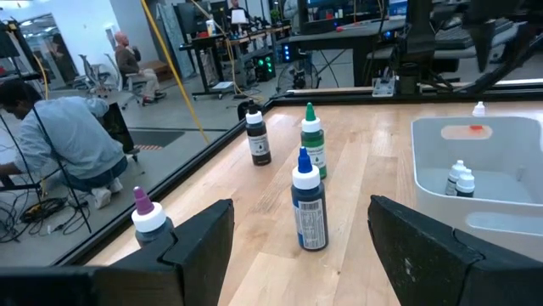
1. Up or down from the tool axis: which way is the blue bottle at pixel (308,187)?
down
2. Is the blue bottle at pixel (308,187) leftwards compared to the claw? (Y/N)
N
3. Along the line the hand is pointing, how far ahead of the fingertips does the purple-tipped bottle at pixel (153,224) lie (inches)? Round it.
5 in
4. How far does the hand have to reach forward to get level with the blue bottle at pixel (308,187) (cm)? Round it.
15 cm
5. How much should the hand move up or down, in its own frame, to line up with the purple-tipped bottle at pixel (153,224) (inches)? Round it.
4 in down
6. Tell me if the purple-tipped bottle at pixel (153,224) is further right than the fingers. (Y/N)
N
